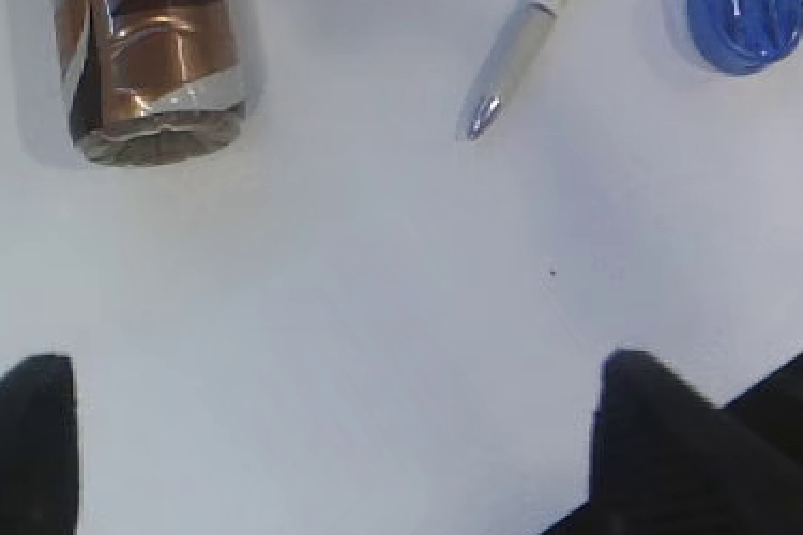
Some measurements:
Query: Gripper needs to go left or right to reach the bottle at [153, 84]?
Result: left
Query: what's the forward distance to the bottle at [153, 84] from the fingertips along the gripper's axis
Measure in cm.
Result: 20.8 centimeters
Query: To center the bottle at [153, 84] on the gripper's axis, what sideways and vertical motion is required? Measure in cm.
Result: left 5.5 centimeters and down 2.4 centimeters
